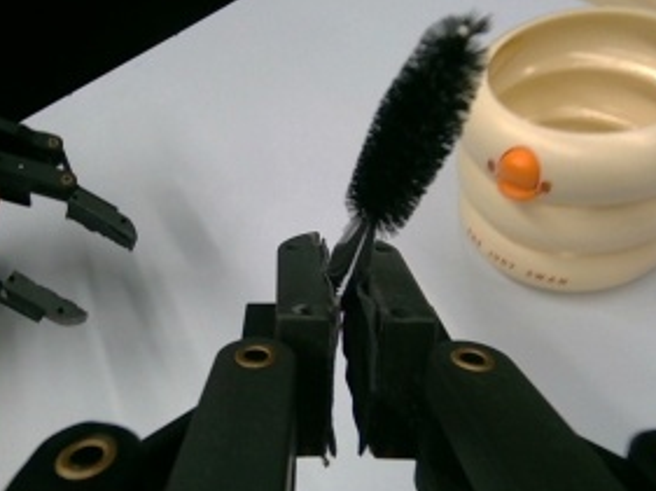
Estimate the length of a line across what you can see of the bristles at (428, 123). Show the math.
Physical span: about 1.2 cm
Edges: (384, 101), (457, 137)
Span in the image = sqrt((457 - 384)^2 + (137 - 101)^2) = 81 px
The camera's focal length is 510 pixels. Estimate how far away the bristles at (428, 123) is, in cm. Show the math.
Distance = focal length * physical span / span in the image = 510 * 1.2 / 81 = 7.6 cm
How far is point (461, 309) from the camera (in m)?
0.260
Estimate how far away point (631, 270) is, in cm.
22.2
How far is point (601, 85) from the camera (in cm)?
24.1
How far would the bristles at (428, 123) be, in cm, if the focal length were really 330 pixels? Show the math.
Distance = focal length * physical span / span in the image = 330 * 1.2 / 81 = 4.9 cm
